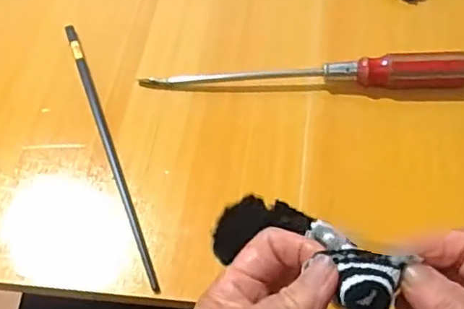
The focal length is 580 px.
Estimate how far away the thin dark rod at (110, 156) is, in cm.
40.5
